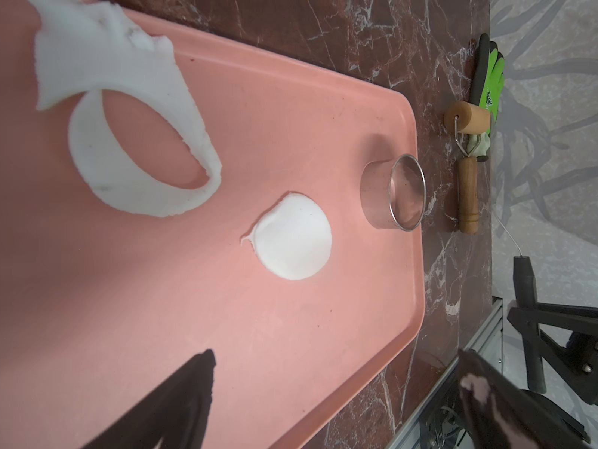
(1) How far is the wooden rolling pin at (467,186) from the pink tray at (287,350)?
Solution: Roughly 35.6 centimetres in a straight line.
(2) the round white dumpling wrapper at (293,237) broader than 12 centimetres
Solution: no
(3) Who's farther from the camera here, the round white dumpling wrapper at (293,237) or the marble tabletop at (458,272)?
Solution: The marble tabletop sits farther back.
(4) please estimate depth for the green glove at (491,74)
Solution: About 46.1 centimetres.
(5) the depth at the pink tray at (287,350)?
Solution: That's 19.5 centimetres.
